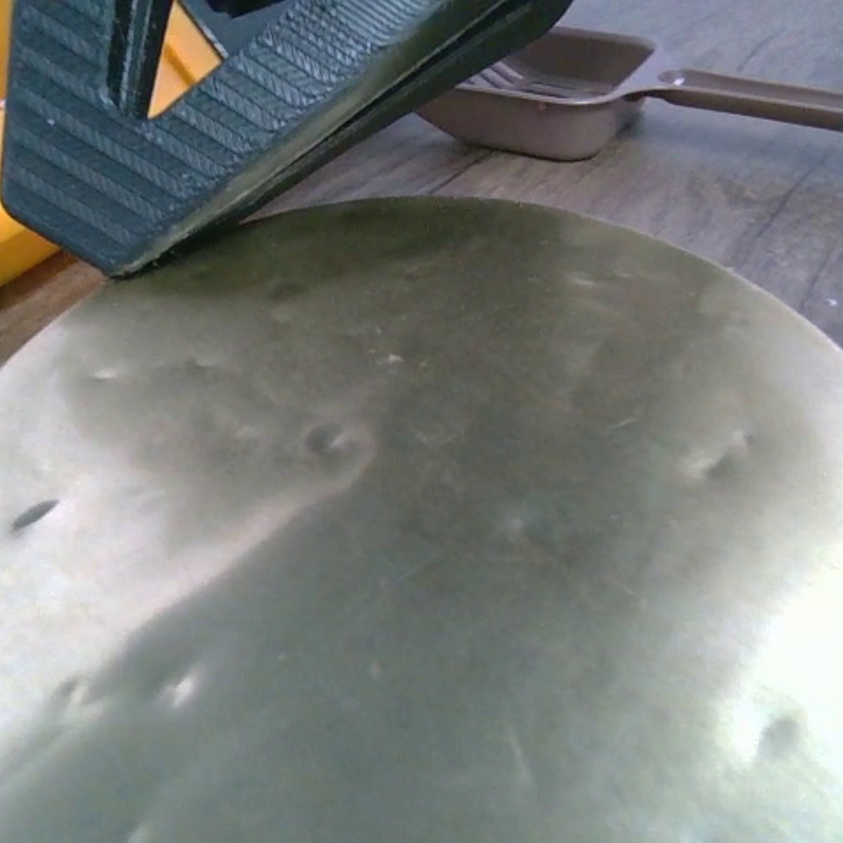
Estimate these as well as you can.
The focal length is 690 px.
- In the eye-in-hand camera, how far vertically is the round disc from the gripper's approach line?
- Offset is 45 mm up.
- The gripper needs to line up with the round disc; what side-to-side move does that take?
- Looks like 2 mm to the left.
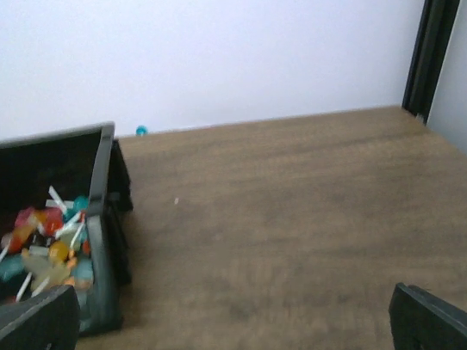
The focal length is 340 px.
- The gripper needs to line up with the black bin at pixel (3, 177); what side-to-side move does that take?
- Looks like 205 mm to the left.
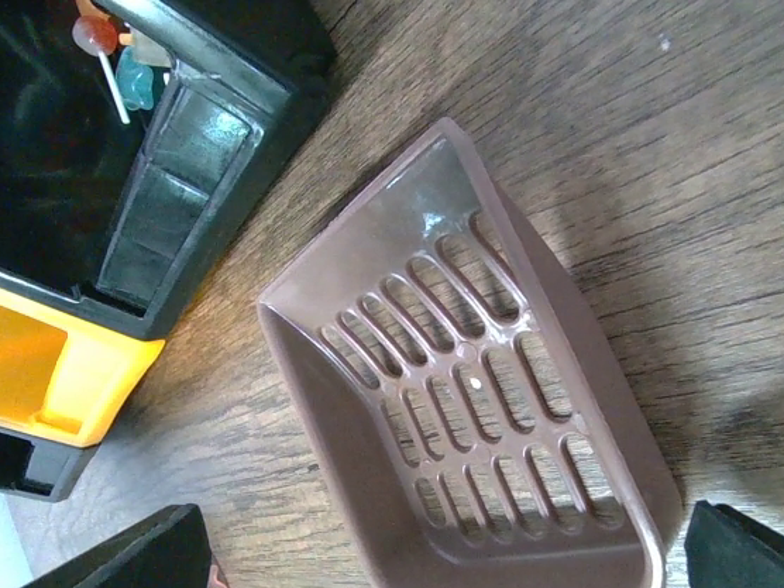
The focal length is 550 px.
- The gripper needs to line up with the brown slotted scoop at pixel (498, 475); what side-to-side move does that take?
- Looks like 13 mm to the right.
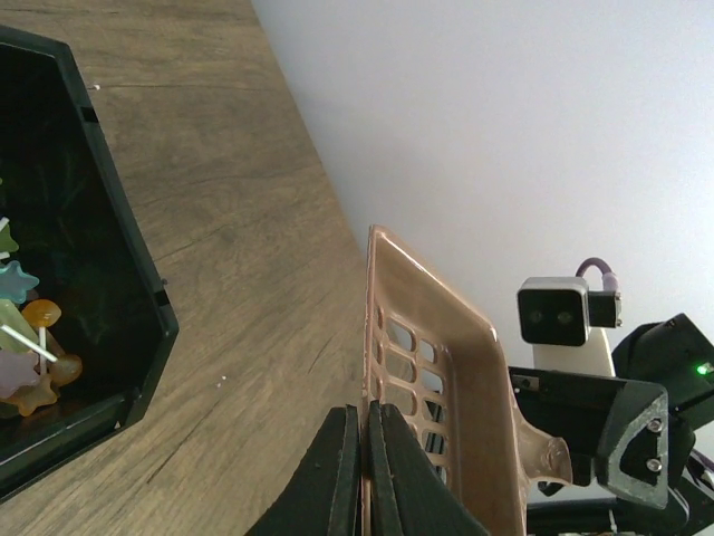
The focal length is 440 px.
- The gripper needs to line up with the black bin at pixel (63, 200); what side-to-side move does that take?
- Looks like 145 mm to the left.
